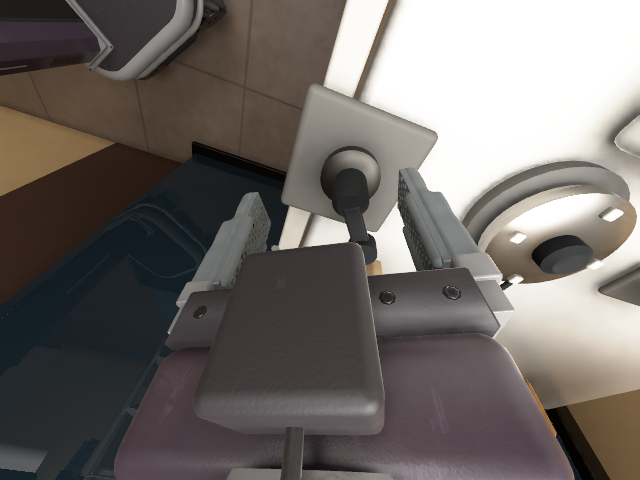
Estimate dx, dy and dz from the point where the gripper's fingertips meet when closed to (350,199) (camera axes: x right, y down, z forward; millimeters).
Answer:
(16, -1, 7)

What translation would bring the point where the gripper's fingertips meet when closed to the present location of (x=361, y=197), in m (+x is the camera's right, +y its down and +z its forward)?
(0.023, -0.002, 0.007)

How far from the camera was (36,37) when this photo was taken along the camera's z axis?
53.4 centimetres

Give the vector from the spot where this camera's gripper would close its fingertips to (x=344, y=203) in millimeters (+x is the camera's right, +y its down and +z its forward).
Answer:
(12, 2, 10)

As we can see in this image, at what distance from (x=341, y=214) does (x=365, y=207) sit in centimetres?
1.8

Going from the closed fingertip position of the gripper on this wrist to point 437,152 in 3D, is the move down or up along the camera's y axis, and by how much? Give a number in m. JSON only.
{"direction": "up", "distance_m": 0.049}

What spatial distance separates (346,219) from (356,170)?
0.042m

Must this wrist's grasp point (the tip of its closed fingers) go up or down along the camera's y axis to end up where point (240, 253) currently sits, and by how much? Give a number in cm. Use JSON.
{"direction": "down", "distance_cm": 3.5}

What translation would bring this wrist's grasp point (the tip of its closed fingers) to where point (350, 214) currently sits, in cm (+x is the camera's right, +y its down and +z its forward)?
(1.7, 0.9, 1.5)

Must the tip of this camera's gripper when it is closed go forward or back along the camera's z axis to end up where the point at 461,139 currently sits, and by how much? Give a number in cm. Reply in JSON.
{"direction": "forward", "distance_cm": 3.7}

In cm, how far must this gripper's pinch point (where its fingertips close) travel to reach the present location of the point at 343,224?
10.9

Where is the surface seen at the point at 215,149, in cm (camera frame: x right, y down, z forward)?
(-50.6, -43.8, 111.0)

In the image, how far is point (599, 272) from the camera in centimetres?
27.7

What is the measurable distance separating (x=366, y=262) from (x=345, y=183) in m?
0.070

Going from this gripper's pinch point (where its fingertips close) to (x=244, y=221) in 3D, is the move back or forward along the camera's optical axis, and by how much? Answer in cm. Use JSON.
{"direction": "back", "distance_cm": 2.6}

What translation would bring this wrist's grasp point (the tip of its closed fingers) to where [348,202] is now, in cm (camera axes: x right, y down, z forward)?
(1.5, 0.1, 0.9)

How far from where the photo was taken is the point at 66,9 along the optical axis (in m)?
0.609

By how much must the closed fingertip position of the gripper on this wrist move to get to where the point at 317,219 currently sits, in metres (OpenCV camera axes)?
(-0.009, 0.004, 0.107)

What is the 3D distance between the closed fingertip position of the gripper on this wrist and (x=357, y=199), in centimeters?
2.2

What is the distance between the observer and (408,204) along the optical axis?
11.6 cm
